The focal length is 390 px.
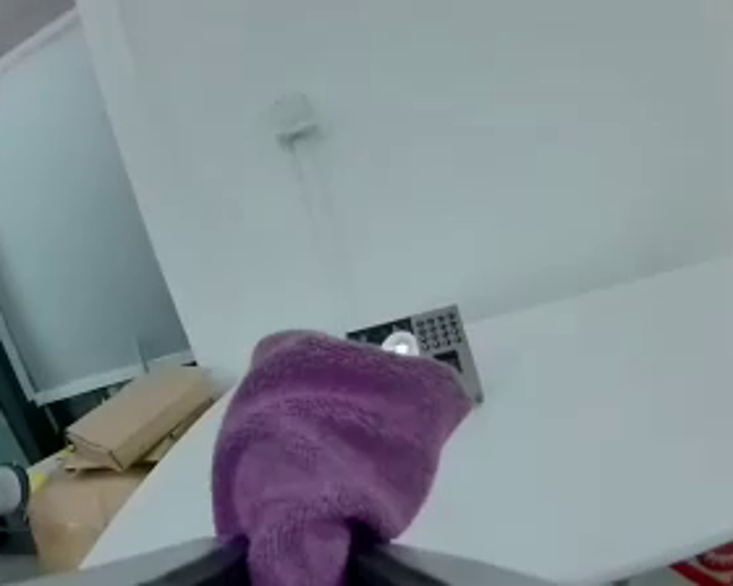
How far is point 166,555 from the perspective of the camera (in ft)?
0.25

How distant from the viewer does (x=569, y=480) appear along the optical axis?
0.31 meters

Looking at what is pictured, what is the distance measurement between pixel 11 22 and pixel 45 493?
1612 millimetres

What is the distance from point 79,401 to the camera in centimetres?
125.1

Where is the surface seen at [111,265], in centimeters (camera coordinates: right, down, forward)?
(-82.9, -11.2, 113.4)

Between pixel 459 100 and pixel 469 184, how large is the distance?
178mm

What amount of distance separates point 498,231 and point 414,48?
424 mm

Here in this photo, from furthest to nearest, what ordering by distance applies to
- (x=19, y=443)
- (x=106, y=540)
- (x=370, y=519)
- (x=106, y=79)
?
(x=19, y=443) > (x=106, y=79) > (x=106, y=540) > (x=370, y=519)

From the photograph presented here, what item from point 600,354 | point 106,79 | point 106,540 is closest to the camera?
point 106,540

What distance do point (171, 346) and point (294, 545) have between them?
1271 mm

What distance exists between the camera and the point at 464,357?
492 millimetres

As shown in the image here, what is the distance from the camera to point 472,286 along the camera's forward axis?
2.885 feet

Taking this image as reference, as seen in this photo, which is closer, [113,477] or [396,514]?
[396,514]

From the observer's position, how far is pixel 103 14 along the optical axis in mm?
700

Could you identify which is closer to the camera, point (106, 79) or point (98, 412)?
point (98, 412)

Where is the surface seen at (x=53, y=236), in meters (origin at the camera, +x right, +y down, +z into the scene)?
(-1.058, -0.230, 1.106)

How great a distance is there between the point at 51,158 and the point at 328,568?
59.98 inches

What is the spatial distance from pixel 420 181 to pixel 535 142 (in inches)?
10.73

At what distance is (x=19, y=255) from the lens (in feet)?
3.63

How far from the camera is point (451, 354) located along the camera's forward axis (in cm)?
49.9

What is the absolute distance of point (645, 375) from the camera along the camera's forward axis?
43.3 cm

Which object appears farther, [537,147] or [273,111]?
[537,147]

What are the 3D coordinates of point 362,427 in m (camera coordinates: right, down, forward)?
(0.000, 0.036, 0.103)
